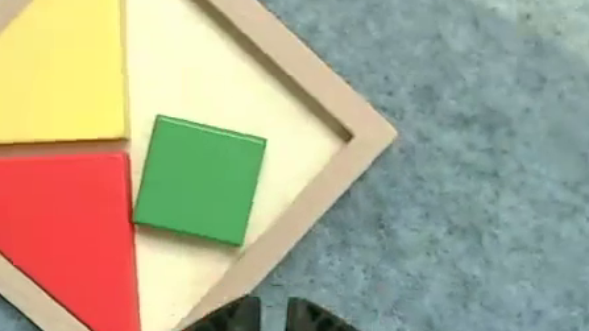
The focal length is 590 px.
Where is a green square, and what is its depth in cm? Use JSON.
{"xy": [198, 178], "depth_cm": 18.4}
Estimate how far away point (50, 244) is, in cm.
18.5
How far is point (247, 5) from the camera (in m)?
0.18
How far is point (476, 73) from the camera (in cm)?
19.4
